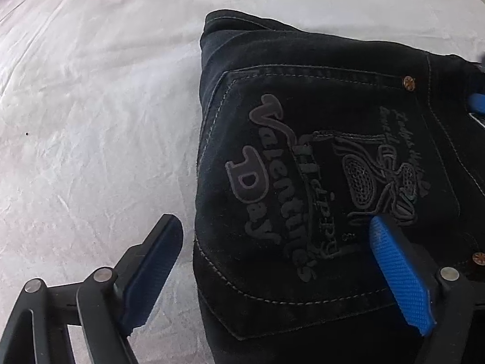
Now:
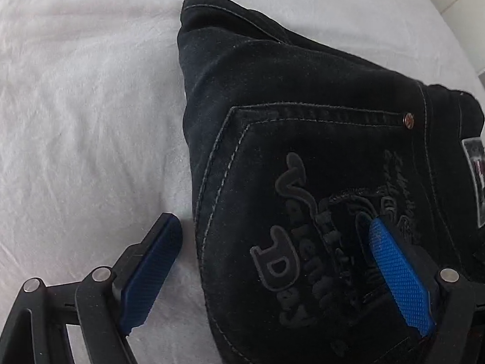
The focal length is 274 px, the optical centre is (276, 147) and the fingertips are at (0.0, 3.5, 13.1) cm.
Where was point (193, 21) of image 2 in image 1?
[209, 30]
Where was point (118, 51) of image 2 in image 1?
[162, 68]
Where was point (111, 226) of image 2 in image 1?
[141, 178]
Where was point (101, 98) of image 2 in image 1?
[147, 100]
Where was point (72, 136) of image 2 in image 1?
[124, 125]
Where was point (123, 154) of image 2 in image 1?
[160, 132]
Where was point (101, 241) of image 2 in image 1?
[133, 190]
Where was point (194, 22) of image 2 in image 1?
[210, 30]
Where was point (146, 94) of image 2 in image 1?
[182, 93]
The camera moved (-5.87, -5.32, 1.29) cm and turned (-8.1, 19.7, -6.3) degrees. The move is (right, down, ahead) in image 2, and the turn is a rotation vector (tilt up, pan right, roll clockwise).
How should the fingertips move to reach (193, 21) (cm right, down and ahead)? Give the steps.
Match in image 1: (209, 30)
Lens distortion: large, but it has little effect on this depth
Without the rotation = (209, 30) rotated by (8.1, -19.7, 6.3) degrees = (104, -58)
Parallax in x = 104 - 193 = -89 px
Pixels from centre = 104 - 276 = -172 px
Depth = (focal length * move right - pixels from centre * move ahead) / parallax = (274 * (-5.87) - (-172) * 1.29) / (-89) = (-1608.38 - (-221.88)) / (-89) = -1386.5 / (-89) = 15.6 cm
Right of the camera ≈ -5.3 cm
Down from the camera ≈ -8.0 cm
From the fingertips = (right, down, depth) - fingertips = (-5.3, -8.0, 15.6) - (0.0, 3.5, 13.1) = (-5.3, -11.5, 2.5) cm
Between the fingers? no
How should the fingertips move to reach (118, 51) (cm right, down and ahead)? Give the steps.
Match in image 1: (162, 68)
Lens distortion: too large to triangulate
Depth by eye ≈ 16.1 cm
Right of the camera ≈ -11.1 cm
Down from the camera ≈ -6.7 cm
From the fingertips = (right, down, depth) - fingertips = (-11.1, -6.7, 16.1) - (0.0, 3.5, 13.1) = (-11.1, -10.2, 3.0) cm
Between the fingers? no
